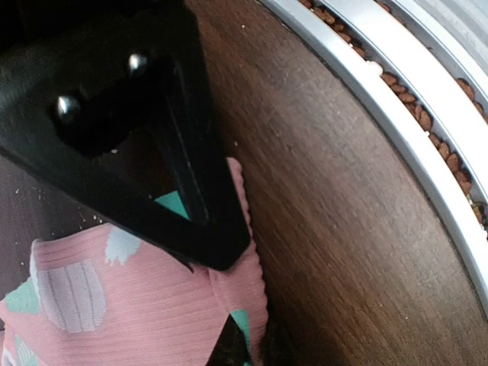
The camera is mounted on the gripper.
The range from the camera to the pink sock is 11.7 cm.
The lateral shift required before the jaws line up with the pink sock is 8.1 cm left.
